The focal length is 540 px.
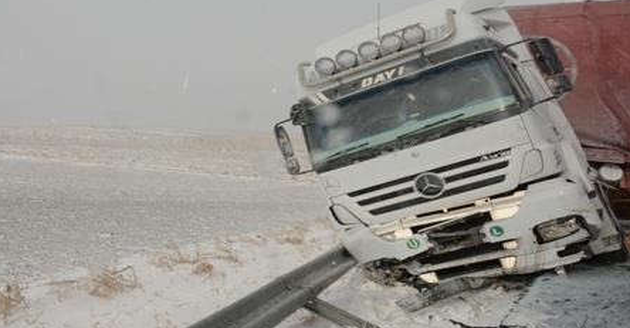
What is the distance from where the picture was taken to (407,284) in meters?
5.54

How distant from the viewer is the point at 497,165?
4.73 meters

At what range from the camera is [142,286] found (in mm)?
5542

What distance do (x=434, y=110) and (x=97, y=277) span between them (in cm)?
381

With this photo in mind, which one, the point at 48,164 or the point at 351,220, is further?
the point at 48,164

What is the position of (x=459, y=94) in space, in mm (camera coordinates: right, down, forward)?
(1390, -671, 5178)

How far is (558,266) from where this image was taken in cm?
475

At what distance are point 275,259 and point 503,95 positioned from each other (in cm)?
359

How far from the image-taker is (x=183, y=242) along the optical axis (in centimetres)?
839

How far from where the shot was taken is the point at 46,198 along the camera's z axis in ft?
40.6

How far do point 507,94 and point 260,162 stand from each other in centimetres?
2547

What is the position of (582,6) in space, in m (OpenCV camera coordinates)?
(3.72, -2.19, 7.43)

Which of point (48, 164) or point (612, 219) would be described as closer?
point (612, 219)

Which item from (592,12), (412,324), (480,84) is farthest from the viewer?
(592,12)

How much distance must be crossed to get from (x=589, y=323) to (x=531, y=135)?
1653 millimetres

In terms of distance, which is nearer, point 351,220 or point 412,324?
point 412,324

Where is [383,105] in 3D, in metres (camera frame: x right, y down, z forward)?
(0.69, -0.59, 5.41)

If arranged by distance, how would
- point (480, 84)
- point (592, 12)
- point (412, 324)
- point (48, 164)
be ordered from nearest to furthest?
point (412, 324) < point (480, 84) < point (592, 12) < point (48, 164)

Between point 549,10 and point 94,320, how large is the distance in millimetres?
7090

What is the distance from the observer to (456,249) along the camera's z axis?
189 inches

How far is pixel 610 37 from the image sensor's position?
7198mm

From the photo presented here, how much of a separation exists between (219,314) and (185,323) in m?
1.40

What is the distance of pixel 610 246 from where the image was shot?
5492 millimetres
